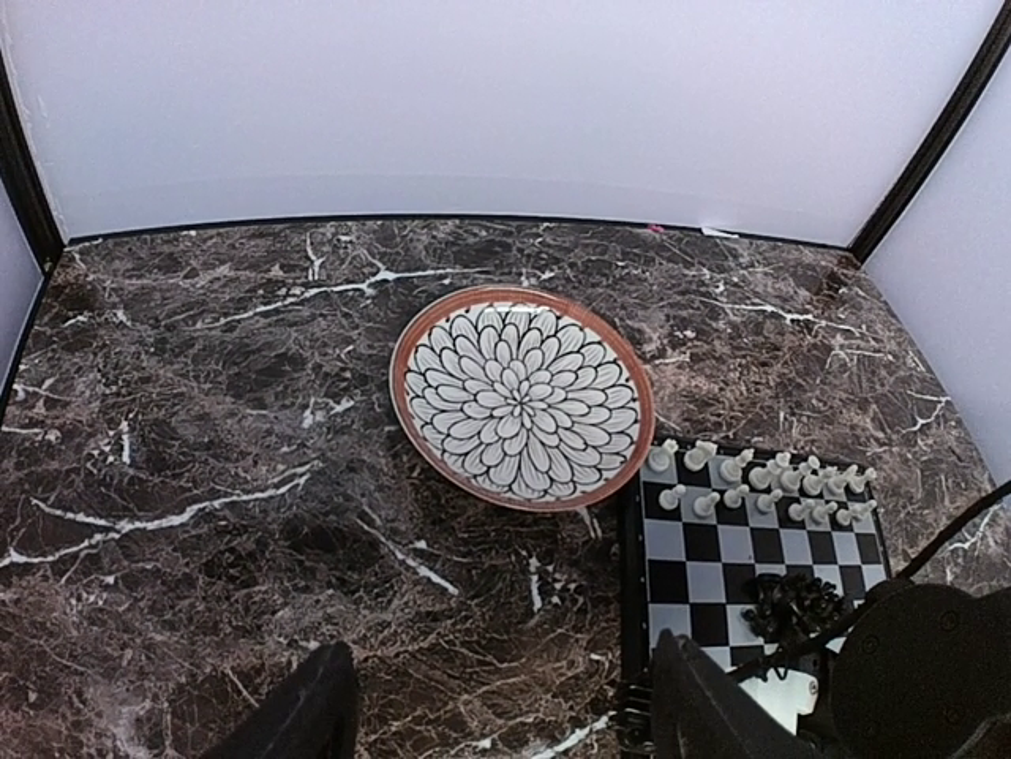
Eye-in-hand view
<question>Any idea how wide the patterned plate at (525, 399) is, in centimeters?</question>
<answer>20.2 centimeters</answer>
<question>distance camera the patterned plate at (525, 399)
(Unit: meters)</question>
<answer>0.431 meters</answer>
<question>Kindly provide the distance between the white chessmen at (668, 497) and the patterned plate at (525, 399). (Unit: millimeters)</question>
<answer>136 millimeters</answer>
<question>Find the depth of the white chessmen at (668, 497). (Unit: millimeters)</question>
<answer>385 millimeters</answer>
